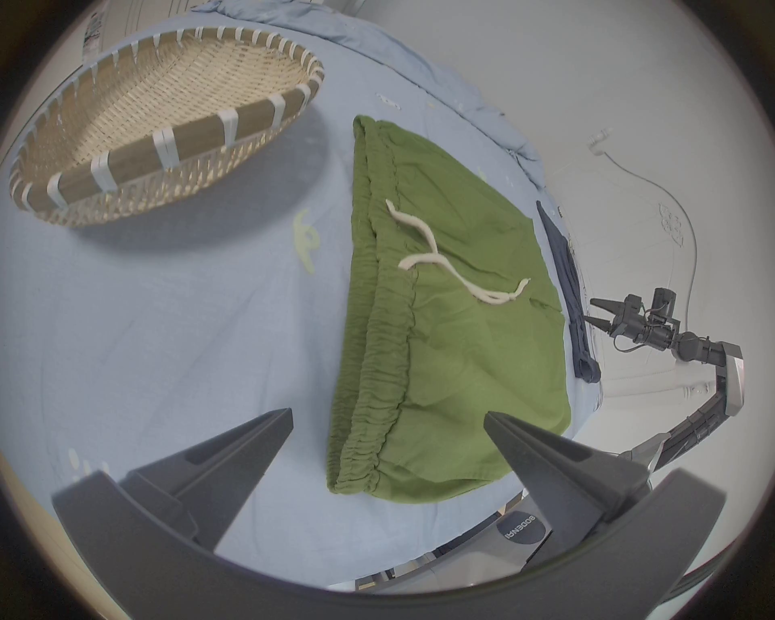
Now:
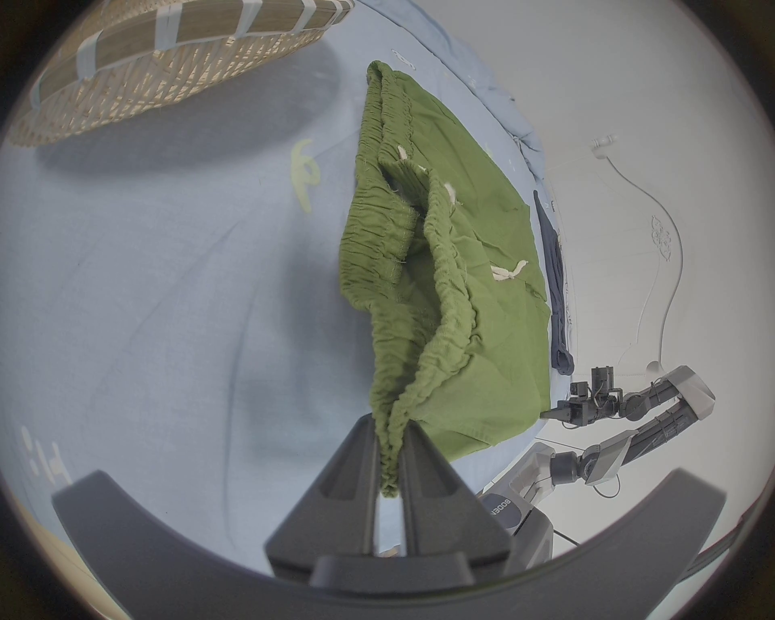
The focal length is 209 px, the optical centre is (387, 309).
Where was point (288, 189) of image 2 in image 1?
[294, 256]
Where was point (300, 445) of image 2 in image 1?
[316, 463]
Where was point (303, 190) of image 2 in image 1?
[307, 254]
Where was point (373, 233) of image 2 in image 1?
[366, 286]
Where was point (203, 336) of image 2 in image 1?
[237, 378]
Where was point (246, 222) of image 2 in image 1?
[263, 288]
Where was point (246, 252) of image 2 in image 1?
[266, 312]
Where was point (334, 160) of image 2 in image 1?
[330, 222]
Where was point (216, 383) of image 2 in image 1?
[248, 414]
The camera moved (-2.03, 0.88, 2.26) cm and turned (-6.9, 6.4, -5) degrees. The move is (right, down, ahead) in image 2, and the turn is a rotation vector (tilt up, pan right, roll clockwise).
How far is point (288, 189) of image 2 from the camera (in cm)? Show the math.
Match in image 1: (294, 256)
Lens distortion: too large to triangulate
Estimated depth ≈ 10.6 cm
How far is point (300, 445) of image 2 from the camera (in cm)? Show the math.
Match in image 1: (316, 463)
Lens distortion: too large to triangulate
Estimated depth ≈ 9.8 cm
